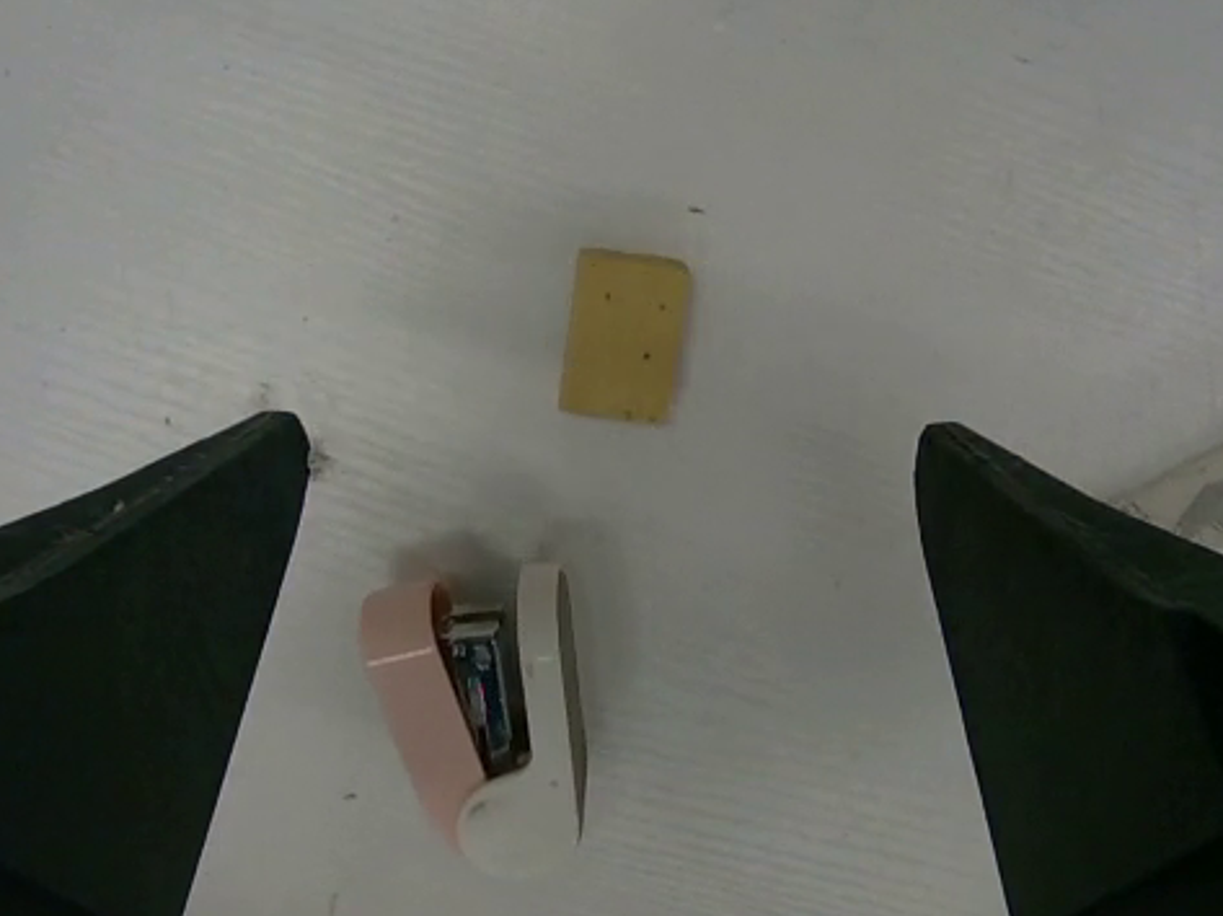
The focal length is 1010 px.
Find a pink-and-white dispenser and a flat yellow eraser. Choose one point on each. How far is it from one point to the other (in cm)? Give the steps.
Pink-and-white dispenser: at (484, 712), depth ~ 20.7 cm
Flat yellow eraser: at (624, 335), depth ~ 20.1 cm
Difference in the image plane ~ 8.3 cm
Depth difference = 20.7 - 20.1 = 0.6 cm
Straight-line distance = sqrt(difference in the image plane**2 + depth difference**2) = sqrt(8.3**2 + 0.6**2) = 8.3 cm
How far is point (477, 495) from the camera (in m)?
0.220
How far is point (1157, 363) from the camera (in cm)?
21.6
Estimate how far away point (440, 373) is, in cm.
21.3
